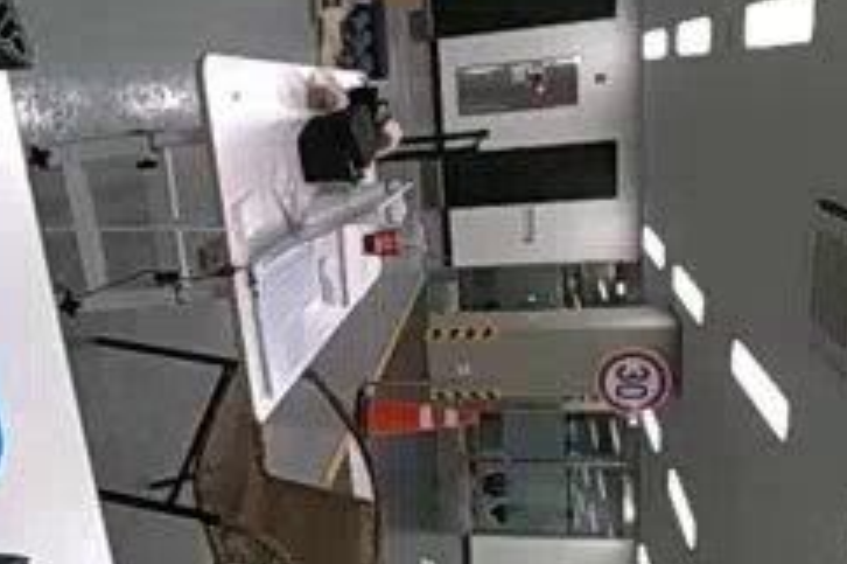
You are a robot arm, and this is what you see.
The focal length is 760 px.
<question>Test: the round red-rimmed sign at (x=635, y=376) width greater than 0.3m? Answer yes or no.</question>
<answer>Yes.</answer>
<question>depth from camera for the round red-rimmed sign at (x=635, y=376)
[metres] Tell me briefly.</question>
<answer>About 4.82m.</answer>
